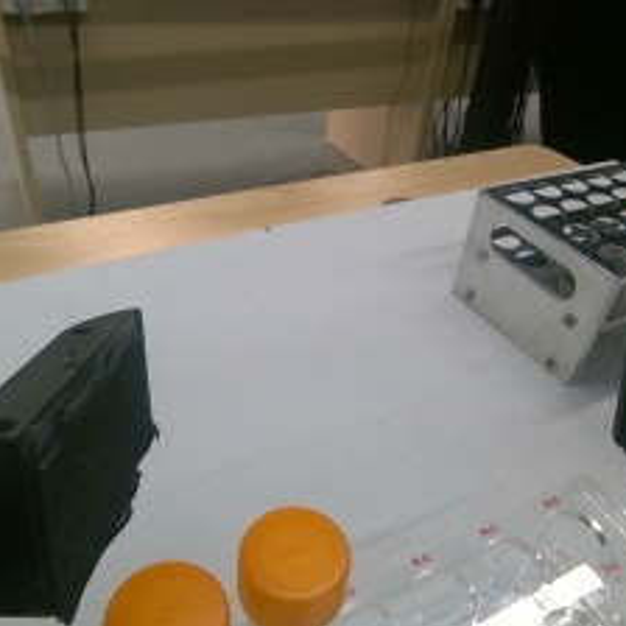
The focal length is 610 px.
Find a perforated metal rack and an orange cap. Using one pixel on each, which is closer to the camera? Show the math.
Perforated metal rack: pixel (574, 261), depth: about 31.2 cm
Orange cap: pixel (166, 619), depth: about 9.9 cm
Depths: 9.9 < 31.2
Closer to the camera: orange cap
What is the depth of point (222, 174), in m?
2.15
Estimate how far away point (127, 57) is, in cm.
140.0
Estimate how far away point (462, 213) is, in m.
0.50
